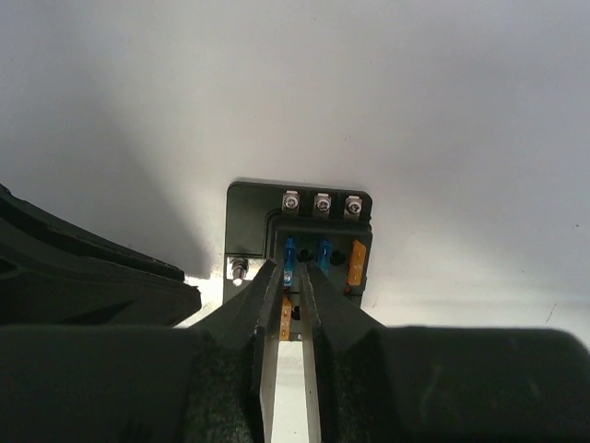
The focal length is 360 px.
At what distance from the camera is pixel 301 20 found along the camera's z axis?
15.6 centimetres

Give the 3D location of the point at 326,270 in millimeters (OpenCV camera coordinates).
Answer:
(14, 23, 177)

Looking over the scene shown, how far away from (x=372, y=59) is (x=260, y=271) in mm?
110

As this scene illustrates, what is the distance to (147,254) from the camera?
0.604 feet

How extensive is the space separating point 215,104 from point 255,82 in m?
0.02

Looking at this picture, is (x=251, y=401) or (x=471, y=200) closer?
(x=251, y=401)

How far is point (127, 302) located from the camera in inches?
5.48

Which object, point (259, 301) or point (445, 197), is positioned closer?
point (259, 301)

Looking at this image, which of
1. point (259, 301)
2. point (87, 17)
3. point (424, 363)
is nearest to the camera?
point (424, 363)

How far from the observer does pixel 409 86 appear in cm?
16.8

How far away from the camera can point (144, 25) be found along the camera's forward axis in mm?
151

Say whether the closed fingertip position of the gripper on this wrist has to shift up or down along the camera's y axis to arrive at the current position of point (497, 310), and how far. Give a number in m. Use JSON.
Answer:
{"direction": "down", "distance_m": 0.034}

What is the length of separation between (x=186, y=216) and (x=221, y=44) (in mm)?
80

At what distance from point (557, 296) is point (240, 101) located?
0.21 m

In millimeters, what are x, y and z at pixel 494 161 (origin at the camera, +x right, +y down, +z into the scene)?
(101, -32, 184)

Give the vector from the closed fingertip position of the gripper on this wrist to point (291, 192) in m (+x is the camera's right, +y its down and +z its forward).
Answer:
(0.003, -0.033, 0.028)

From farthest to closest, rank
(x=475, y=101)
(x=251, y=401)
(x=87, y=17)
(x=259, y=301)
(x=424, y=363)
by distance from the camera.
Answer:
1. (x=475, y=101)
2. (x=87, y=17)
3. (x=259, y=301)
4. (x=251, y=401)
5. (x=424, y=363)

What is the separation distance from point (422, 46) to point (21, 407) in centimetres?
18.3

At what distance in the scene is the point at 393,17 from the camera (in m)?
0.16

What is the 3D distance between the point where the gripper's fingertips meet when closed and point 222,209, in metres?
0.05

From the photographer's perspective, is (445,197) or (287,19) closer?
(287,19)

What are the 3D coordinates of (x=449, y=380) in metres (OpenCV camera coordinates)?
(0.013, 0.013, 0.031)

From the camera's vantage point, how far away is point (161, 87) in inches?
6.27

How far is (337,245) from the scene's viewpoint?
0.576ft

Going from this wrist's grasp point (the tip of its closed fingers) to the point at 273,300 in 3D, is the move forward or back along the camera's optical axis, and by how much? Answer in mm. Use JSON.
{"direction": "back", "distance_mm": 43}

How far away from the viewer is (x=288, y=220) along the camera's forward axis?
0.561ft

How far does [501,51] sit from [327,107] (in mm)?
85
